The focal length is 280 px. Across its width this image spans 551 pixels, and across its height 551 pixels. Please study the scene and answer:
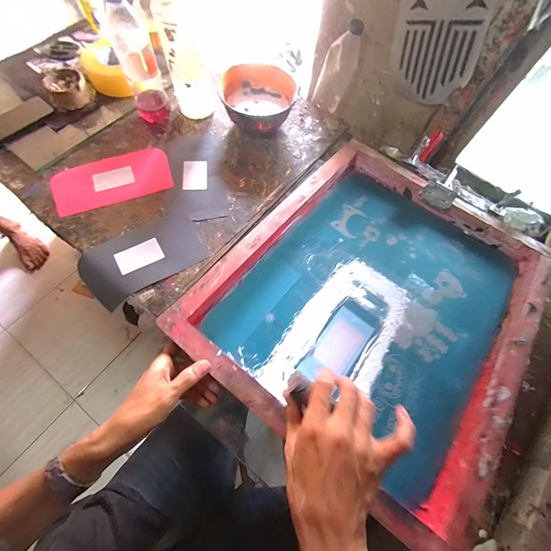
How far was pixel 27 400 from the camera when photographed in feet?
3.131

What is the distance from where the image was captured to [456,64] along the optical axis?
52.5cm

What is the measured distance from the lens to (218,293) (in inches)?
16.86

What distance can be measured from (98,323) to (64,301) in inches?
6.42

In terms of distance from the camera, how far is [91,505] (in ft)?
1.386

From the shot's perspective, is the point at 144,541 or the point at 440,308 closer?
the point at 144,541

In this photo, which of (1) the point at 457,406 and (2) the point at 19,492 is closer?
(2) the point at 19,492

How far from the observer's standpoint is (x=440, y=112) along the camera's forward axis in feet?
1.961

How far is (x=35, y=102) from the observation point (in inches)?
24.89

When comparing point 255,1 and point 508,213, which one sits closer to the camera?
point 508,213

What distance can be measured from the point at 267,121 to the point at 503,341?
0.589 metres

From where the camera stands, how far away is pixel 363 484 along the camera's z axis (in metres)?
0.246

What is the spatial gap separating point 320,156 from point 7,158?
0.676 metres

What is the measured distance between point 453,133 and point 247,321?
0.634 m

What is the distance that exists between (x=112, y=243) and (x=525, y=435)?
0.777 m

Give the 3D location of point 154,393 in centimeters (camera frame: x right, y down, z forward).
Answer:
(-14.3, 13.9, 32.9)

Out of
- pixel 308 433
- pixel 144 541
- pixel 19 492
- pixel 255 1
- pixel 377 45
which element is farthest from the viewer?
pixel 255 1

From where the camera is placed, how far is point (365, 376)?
1.369 ft

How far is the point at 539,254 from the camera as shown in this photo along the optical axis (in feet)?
1.679

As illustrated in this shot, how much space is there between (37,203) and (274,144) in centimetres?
50.9

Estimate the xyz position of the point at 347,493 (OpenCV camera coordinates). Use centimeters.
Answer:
(6.1, 18.5, 23.7)

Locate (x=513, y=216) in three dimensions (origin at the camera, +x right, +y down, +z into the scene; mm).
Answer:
(449, -112, 527)

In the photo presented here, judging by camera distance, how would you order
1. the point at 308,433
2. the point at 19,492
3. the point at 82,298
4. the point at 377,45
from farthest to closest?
the point at 82,298 → the point at 377,45 → the point at 19,492 → the point at 308,433
